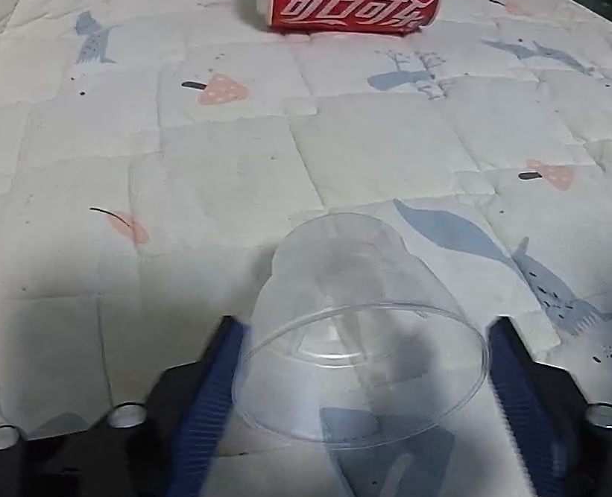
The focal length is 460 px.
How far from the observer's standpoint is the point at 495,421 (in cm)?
13.4

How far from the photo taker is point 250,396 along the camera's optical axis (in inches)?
5.51

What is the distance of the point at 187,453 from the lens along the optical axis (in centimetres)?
7.9

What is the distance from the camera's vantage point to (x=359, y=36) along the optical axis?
27.1 cm

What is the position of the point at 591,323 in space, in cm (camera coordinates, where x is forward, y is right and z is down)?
(15.4, 11.0, 3.2)

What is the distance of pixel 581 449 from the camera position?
0.067 metres

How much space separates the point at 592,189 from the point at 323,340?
15.8 centimetres

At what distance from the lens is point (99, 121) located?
8.35 inches

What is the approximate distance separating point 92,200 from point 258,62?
0.411 ft

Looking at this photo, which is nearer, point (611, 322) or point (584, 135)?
point (611, 322)

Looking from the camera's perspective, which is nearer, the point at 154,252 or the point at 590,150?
the point at 154,252

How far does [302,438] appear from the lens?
5.19 inches

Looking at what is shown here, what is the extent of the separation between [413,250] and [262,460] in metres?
0.095

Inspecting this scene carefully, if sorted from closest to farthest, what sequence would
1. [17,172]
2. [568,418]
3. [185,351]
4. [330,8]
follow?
[568,418] < [185,351] < [17,172] < [330,8]

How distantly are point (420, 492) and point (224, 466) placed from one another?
2.30 inches

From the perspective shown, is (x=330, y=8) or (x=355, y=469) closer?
(x=355, y=469)

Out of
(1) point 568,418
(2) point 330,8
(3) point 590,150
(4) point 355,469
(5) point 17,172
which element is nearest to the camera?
(1) point 568,418

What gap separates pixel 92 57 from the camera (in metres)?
0.247

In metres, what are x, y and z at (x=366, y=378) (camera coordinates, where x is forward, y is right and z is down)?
(0.143, 0.019, 0.042)

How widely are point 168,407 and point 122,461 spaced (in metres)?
0.017

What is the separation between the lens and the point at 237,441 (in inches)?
5.14

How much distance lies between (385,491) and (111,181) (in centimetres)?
16.2

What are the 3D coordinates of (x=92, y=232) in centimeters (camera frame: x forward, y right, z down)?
(17.3, -8.7, -0.5)
